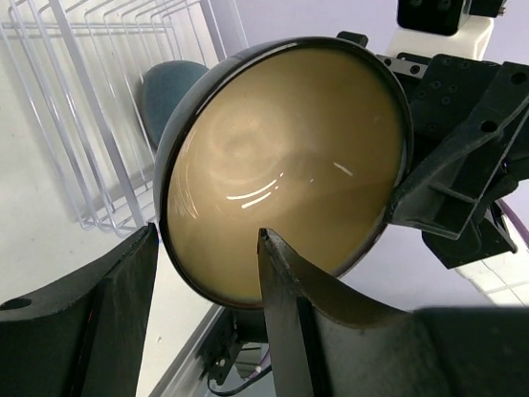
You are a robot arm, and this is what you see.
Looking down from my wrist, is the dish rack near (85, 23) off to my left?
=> Yes.
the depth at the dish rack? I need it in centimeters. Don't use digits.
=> Forty-two centimetres.
